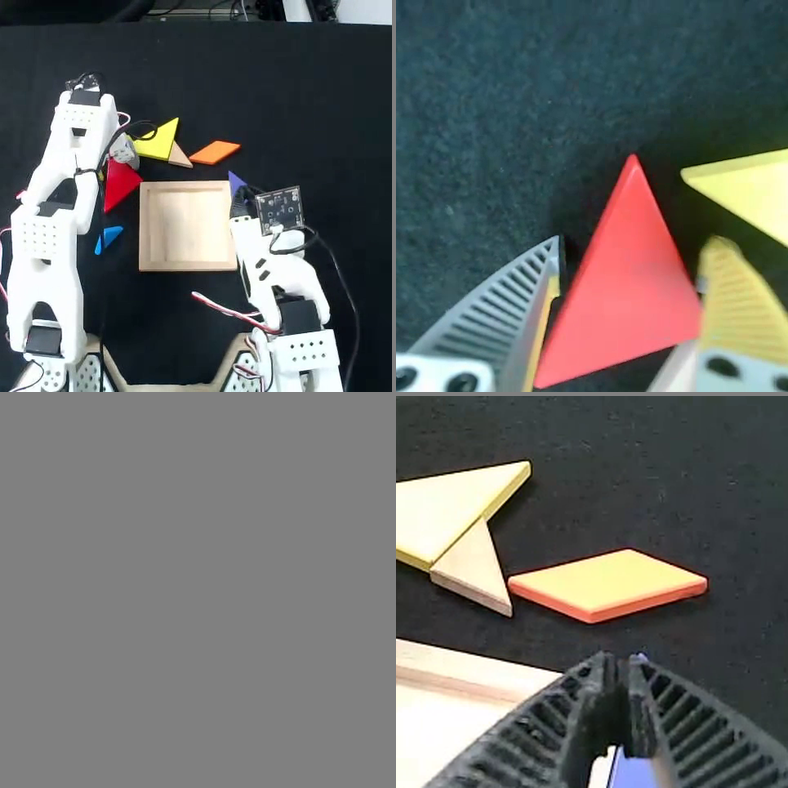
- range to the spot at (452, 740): 211 millimeters
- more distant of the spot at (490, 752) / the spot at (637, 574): the spot at (637, 574)
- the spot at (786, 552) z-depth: 260 millimeters
